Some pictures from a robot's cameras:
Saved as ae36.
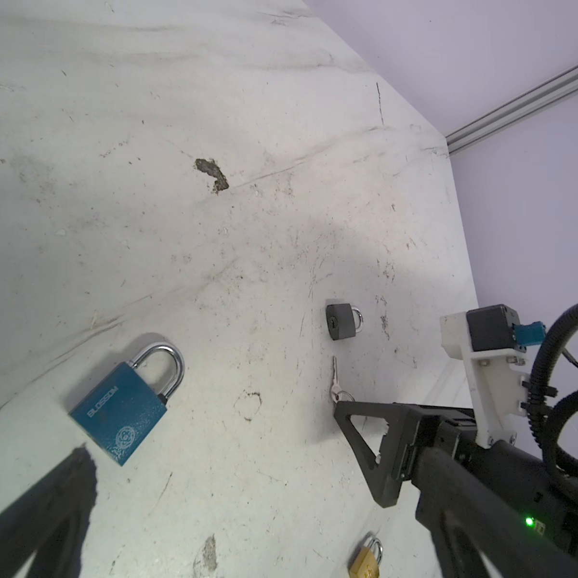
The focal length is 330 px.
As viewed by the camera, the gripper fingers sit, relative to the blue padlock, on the right.
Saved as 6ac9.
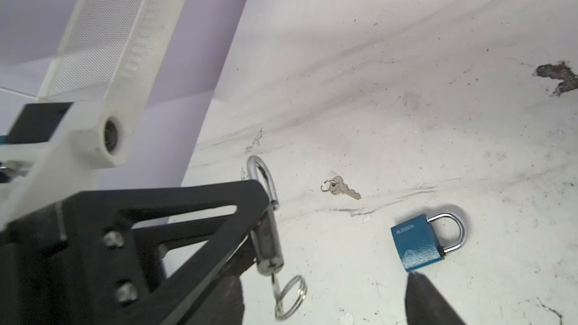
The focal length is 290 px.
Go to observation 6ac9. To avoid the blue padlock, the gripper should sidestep left.
